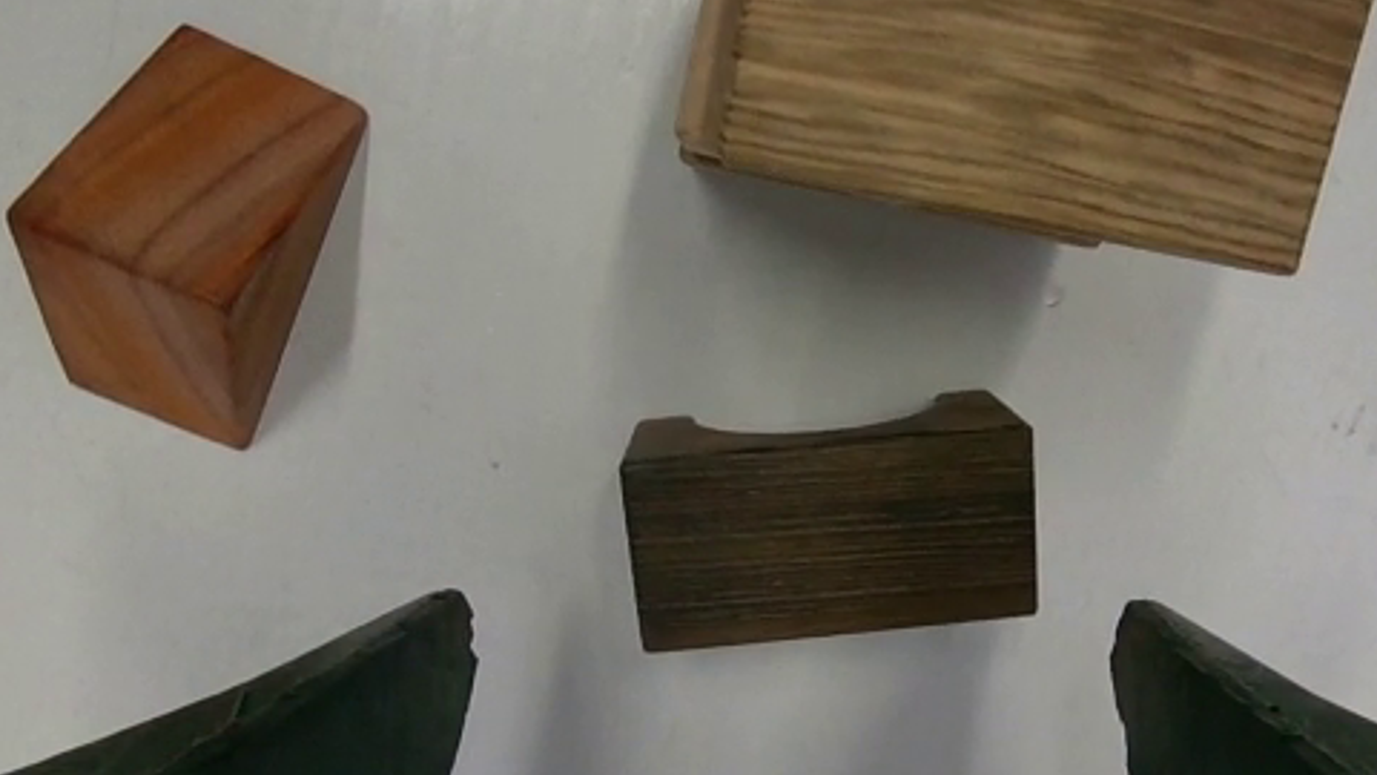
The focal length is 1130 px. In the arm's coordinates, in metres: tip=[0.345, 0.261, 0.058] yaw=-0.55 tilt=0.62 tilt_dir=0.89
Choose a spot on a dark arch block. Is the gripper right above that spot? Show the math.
Dark arch block: pixel (830, 518)
Going straight down, the gripper lands at: (783, 579)
Offset right in the picture ≈ 0.007 m
Offset up in the picture ≈ 0.009 m
Picture right, in the arm's axes = (cos(yaw), sin(yaw)) = (cos(-0.55), sin(-0.55)) = (0.853, -0.523)
Picture up, in the arm's axes = (-sin(yaw), cos(yaw)) = (0.523, 0.853)
Move = offset right × picture right + offset up × picture up = 0.007 × (0.853, -0.523) + 0.009 × (0.523, 0.853) = (0.011, 0.004) m
Target = tip + move = (0.345, 0.261) + (0.011, 0.004) = (0.356, 0.265) m
Distance to move = √(0.011² + 0.004²) = 0.012 m
Lined up (within 0.02 m)? 0.012 < 0.02, so yes
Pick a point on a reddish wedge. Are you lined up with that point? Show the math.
Reddish wedge: pixel (187, 231)
Going straight down, the gripper lands at: (783, 579)
Offset right in the picture ≈ -0.080 m
Offset up in the picture ≈ 0.050 m
Picture right, in the arm's axes = (cos(yaw), sin(yaw)) = (cos(-0.55), sin(-0.55)) = (0.853, -0.523)
Picture up, in the arm's axes = (-sin(yaw), cos(yaw)) = (0.523, 0.853)
Move = offset right × picture right + offset up × picture up = -0.080 × (0.853, -0.523) + 0.050 × (0.523, 0.853) = (-0.042, 0.084) m
Target = tip + move = (0.345, 0.261) + (-0.042, 0.084) = (0.303, 0.345) m
Distance to move = √((-0.042)² + 0.084²) = 0.094 m
Lined up (within 0.02 m)? 0.094 ≥ 0.02, so no
